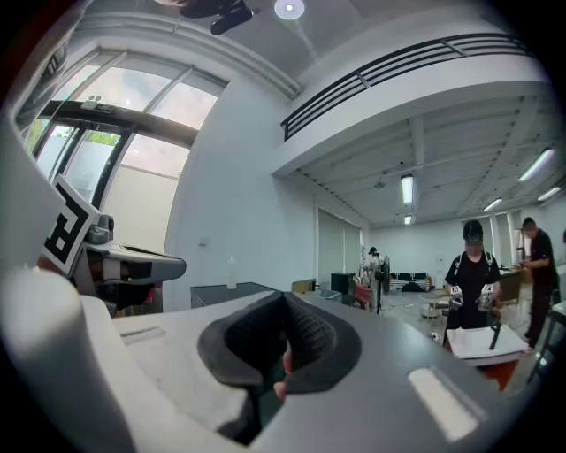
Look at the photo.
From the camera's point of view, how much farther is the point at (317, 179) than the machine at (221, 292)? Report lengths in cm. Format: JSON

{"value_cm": 162}

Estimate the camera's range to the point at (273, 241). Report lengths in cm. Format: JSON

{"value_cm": 185}

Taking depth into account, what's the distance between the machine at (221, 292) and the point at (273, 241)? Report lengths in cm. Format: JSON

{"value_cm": 108}

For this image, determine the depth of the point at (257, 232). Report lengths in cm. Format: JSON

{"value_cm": 170}

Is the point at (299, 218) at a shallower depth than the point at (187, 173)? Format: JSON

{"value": false}

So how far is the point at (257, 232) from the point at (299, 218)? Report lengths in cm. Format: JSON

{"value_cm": 84}

